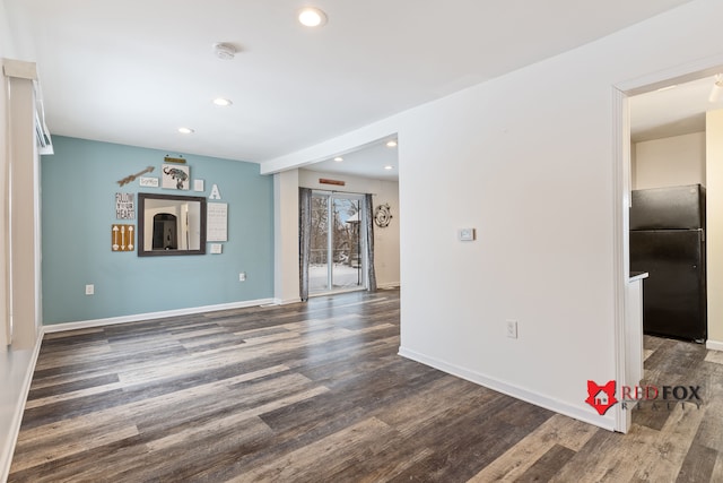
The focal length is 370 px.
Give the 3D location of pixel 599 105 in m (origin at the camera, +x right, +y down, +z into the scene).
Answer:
(1.41, -0.80, 2.19)

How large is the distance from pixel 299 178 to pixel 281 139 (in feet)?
7.31

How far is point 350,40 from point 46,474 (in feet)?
9.17

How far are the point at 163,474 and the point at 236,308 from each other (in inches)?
163

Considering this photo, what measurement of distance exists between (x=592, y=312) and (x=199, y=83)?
3.20 metres

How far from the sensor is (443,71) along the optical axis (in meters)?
2.64

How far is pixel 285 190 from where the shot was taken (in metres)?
6.18

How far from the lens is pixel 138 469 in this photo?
1.81m

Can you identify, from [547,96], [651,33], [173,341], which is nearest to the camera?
[651,33]

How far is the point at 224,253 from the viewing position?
5.71m

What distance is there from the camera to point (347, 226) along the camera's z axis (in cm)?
774

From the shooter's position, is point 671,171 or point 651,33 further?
point 671,171

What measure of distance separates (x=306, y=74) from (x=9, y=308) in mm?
2202

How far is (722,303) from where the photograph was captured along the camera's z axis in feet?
11.9

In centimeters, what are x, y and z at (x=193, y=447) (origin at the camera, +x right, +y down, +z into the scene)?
(-91, 112, 201)

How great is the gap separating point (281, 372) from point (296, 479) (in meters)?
1.39

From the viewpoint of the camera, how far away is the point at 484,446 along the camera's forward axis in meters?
2.00

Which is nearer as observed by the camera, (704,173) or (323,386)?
(323,386)

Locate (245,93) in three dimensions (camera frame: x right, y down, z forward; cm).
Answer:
(-97, -123, 308)

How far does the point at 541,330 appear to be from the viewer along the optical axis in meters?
2.48

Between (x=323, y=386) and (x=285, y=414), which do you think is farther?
(x=323, y=386)

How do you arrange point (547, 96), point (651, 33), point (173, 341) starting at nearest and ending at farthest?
point (651, 33), point (547, 96), point (173, 341)

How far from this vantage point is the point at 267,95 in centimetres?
313
